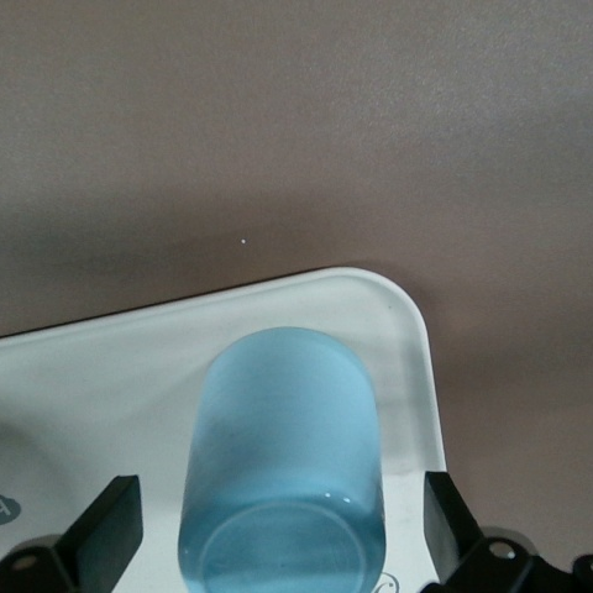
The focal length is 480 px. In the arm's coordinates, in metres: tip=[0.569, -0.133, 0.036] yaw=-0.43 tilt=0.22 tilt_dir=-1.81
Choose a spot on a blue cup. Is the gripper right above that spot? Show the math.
Blue cup: pixel (283, 463)
Going straight down, the gripper lands at: (285, 482)
Gap right in the picture: about 0.002 m
Gap up in the picture: about 0.032 m
Picture right, in the arm's axes = (cos(yaw), sin(yaw)) = (cos(-0.43), sin(-0.43)) = (0.909, -0.417)
Picture up, in the arm's axes = (-sin(yaw), cos(yaw)) = (0.417, 0.909)
Move = gap right * picture right + gap up * picture up = 0.002 * (0.909, -0.417) + 0.032 * (0.417, 0.909) = (0.015, 0.028) m
Goal = tip + move = (0.569, -0.133) + (0.015, 0.028) = (0.584, -0.105) m
Length of the move = sqrt(0.015^2 + 0.028^2) = 0.032 m
Lined up (within 0.02 m)? 0.032 >= 0.02, so no
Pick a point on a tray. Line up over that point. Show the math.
Tray: pixel (78, 397)
Going straight down, the gripper lands at: (285, 482)
Gap right in the picture: about -0.085 m
Gap up in the picture: about 0.014 m
Picture right, in the arm's axes = (cos(yaw), sin(yaw)) = (cos(-0.43), sin(-0.43)) = (0.909, -0.417)
Picture up, in the arm's axes = (-sin(yaw), cos(yaw)) = (0.417, 0.909)
Move = gap right * picture right + gap up * picture up = -0.085 * (0.909, -0.417) + 0.014 * (0.417, 0.909) = (-0.071, 0.048) m
Goal = tip + move = (0.569, -0.133) + (-0.071, 0.048) = (0.498, -0.085) m
Length of the move = sqrt((-0.071)^2 + 0.048^2) = 0.086 m
Already lined up (within 0.02 m)? 0.086 >= 0.02, so no
